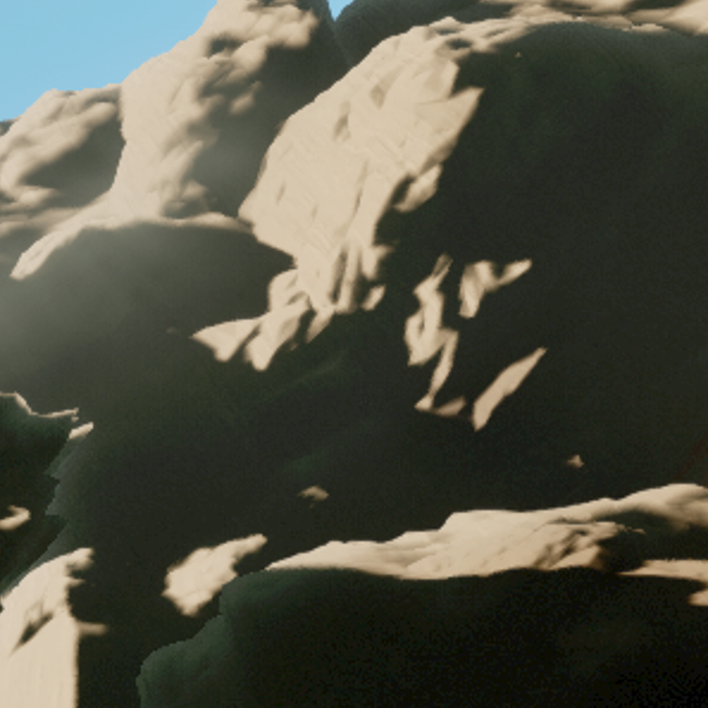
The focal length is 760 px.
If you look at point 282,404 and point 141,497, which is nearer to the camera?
point 141,497

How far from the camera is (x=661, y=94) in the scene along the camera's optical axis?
196 feet

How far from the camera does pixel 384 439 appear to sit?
167ft

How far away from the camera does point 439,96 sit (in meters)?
56.4

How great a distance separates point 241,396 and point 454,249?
18885 mm

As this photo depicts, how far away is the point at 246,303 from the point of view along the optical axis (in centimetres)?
6254

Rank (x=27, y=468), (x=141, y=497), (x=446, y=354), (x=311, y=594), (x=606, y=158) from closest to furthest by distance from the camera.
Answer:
(x=27, y=468) < (x=311, y=594) < (x=141, y=497) < (x=446, y=354) < (x=606, y=158)

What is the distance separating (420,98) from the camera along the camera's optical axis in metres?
57.0

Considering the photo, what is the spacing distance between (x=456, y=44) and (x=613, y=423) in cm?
3214

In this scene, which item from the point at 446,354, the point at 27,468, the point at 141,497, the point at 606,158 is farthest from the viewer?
the point at 606,158

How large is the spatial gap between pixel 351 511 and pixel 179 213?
3488cm

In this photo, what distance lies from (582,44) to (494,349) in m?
27.1

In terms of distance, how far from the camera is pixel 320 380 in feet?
192

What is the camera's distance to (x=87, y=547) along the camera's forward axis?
159ft

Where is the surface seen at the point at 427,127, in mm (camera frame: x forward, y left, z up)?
(55332, -5425, 16841)

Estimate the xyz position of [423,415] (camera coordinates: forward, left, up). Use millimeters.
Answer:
(52268, -4642, -4017)

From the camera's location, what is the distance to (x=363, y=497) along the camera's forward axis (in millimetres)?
48525

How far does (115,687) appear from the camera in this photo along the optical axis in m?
38.0

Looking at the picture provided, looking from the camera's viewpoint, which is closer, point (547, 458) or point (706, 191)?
point (547, 458)

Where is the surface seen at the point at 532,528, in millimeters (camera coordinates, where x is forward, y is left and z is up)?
(20967, -4769, -4579)

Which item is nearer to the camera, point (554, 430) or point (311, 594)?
point (311, 594)

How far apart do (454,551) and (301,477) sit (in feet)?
92.3

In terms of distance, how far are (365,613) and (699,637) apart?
8.20 meters
